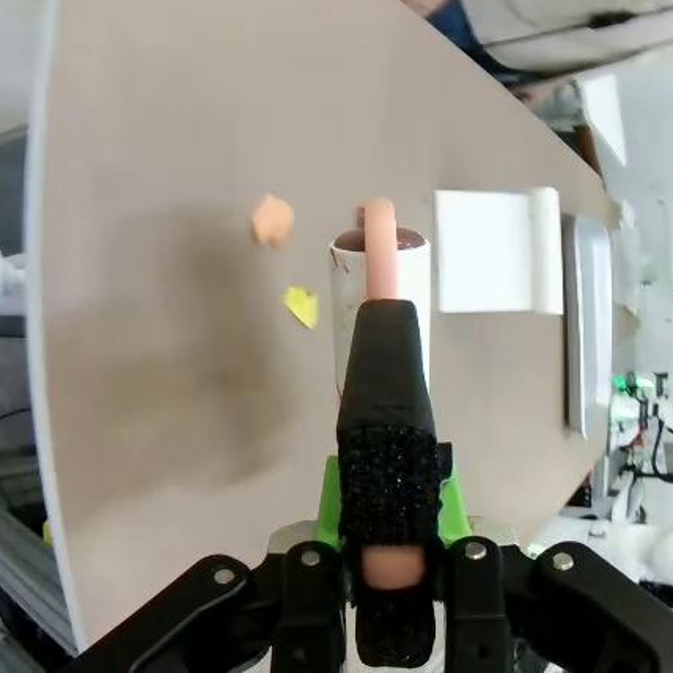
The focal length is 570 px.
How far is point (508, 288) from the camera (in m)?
0.48
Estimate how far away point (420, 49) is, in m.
0.47
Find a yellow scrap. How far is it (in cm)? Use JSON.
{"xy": [301, 305], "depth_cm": 33.2}
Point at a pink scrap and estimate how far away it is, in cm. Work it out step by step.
Location: (271, 222)
Opposite edges: (266, 246), (277, 198)
Apparent size = √((277 - 266)² + (246 - 198)²) = 49 px
True size ≈ 2.8 cm
Distance from the camera = focal length × true size / apparent size = 570 × 2.8 / 49 = 32.6 cm
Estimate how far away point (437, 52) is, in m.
0.50
